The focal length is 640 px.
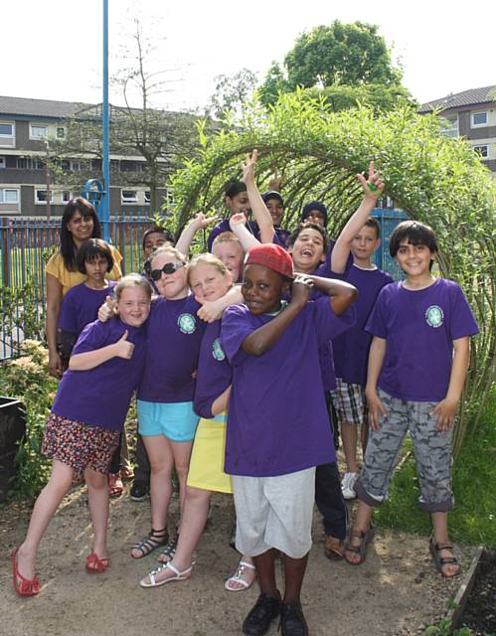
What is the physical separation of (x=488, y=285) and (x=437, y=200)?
0.72 m

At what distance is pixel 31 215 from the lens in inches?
1822

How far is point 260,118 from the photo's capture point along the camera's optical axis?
5145 mm

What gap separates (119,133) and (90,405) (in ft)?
85.7

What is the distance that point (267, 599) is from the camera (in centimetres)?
310

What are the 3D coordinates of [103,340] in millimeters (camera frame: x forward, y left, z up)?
(3447, 778, -121)

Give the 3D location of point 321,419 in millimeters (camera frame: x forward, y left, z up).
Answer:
(2863, -330, -457)

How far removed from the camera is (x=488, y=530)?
400cm

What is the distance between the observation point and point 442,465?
3.59 meters

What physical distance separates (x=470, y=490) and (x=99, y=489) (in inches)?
103

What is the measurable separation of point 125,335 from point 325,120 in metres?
2.67

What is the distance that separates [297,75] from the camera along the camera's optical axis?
1341 inches

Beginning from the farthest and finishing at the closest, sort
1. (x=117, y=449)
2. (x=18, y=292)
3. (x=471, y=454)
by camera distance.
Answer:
(x=18, y=292)
(x=471, y=454)
(x=117, y=449)

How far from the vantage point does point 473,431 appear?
5125 millimetres

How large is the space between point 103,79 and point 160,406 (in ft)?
32.3

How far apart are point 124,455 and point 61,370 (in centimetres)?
106

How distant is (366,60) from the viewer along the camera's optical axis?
112 feet

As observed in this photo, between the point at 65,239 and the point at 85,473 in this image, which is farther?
the point at 65,239

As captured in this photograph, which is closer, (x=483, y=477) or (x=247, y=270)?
(x=247, y=270)

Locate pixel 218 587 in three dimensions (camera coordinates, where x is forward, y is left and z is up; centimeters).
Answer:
(346, 16, -146)

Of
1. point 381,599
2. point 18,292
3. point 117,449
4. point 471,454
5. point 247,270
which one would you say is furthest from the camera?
point 18,292

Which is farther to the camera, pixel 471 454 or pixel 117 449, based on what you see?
pixel 471 454

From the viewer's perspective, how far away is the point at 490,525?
4.06 metres
